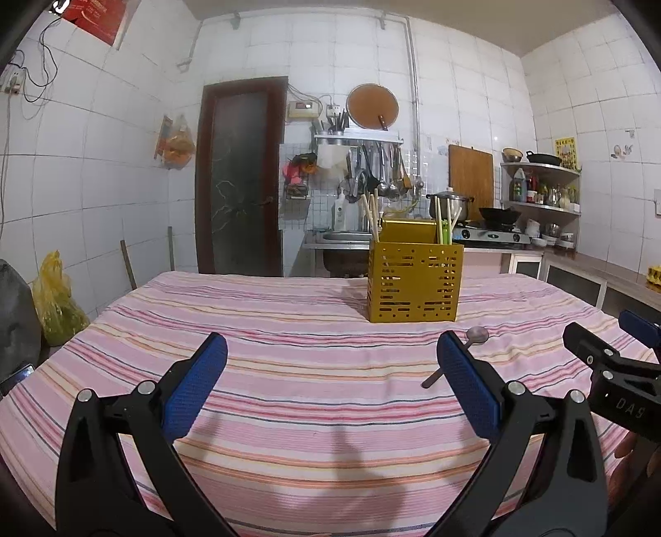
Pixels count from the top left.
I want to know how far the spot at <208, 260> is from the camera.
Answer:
Estimated at 1719 millimeters.
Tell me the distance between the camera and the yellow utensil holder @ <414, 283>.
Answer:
381 millimeters, roughly.
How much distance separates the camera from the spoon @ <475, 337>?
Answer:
Its depth is about 315 millimeters.
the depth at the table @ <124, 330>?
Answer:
Somewhere near 279 millimeters.
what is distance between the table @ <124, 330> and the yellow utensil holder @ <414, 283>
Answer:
My estimate is 455 millimeters.
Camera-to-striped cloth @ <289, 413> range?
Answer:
200 millimeters, roughly.
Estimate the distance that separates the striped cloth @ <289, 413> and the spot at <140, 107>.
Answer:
Estimated: 1796 millimeters.
